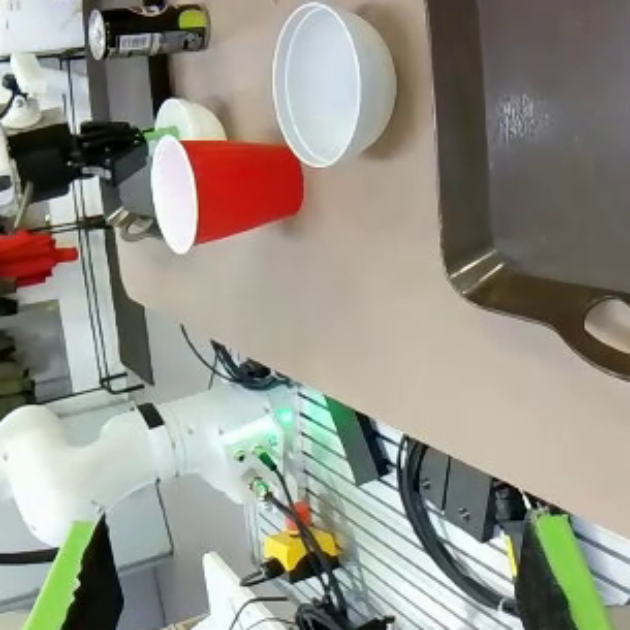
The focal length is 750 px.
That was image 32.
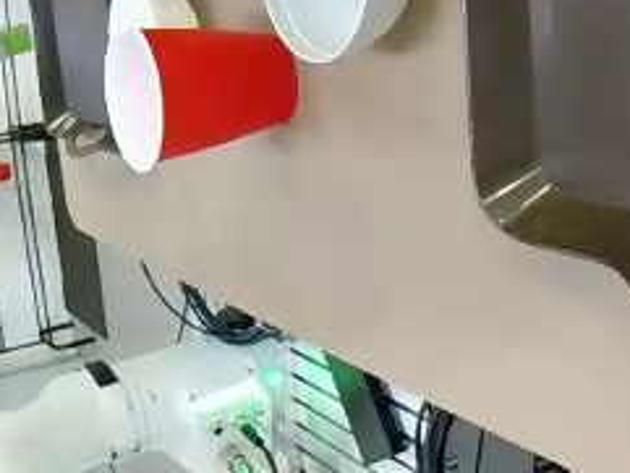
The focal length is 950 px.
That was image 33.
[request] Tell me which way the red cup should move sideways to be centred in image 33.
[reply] Right.
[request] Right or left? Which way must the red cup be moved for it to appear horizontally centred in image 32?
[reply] Right.
